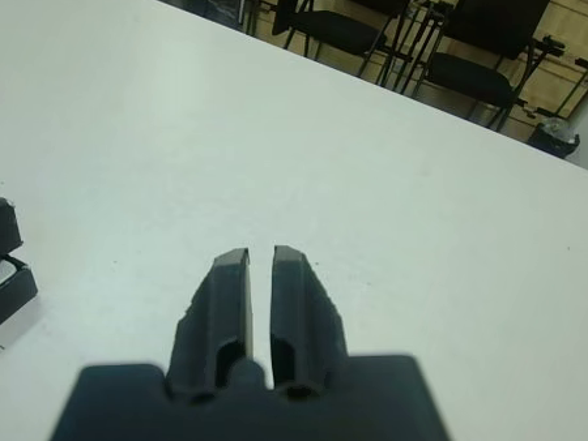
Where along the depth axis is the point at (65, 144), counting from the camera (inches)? Estimated at 12.4 in.
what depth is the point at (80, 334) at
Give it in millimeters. The depth is 187 mm.
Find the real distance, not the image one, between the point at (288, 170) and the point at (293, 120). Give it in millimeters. It comes to 111 mm.
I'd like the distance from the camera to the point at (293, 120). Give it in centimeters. It's roughly 46.5 cm from the lens.
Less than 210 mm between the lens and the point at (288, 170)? No.
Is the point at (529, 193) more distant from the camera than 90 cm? No.
